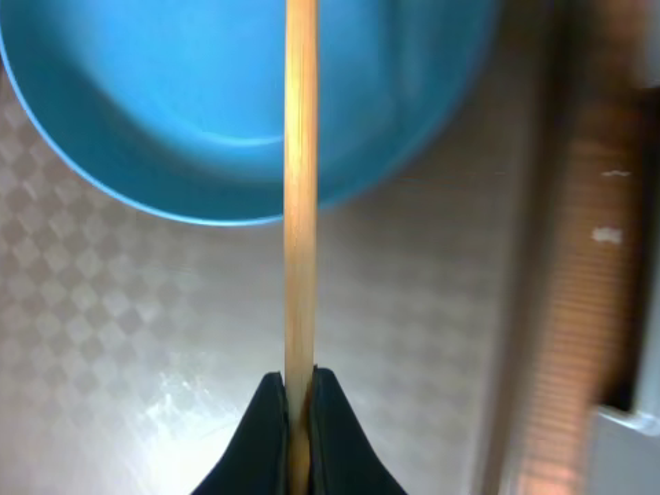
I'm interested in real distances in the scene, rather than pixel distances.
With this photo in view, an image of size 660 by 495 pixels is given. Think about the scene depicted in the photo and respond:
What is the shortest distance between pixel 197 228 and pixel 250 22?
0.350ft

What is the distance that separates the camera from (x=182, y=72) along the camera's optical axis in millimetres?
218

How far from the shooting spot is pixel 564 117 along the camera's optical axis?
8.85 inches

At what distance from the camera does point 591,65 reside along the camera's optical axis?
0.225 m

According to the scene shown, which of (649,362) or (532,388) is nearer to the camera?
(649,362)

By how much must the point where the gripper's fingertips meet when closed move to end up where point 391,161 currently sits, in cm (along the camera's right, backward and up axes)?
(3.3, -7.9, 6.7)

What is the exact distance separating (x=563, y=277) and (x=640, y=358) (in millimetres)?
44

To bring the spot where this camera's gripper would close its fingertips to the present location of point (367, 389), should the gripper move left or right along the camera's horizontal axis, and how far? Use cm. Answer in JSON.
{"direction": "right", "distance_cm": 2.8}

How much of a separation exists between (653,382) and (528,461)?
0.220 ft

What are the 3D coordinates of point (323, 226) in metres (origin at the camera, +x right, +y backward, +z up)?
(-0.004, -0.222, 0.011)

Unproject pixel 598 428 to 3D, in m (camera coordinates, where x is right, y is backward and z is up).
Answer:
(0.123, -0.218, -0.083)

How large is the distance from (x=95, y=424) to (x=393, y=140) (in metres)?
0.202

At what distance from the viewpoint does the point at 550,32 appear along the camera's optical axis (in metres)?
0.225

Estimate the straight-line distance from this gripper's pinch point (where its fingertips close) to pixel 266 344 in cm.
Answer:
12.9

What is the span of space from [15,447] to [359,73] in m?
0.260

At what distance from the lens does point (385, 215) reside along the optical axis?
0.223m

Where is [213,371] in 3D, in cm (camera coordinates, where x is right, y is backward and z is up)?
(-5.9, -22.0, -6.3)

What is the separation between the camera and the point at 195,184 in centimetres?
20.6

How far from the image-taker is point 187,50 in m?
0.218

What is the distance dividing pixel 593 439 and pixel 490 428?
4.6 cm

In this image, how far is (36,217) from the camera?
0.218 meters

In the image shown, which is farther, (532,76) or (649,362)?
(532,76)

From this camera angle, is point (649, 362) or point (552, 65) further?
point (552, 65)

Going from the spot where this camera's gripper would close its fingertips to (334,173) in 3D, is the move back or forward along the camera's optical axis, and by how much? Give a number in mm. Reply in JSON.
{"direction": "forward", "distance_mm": 105}

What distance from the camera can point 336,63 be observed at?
0.218m
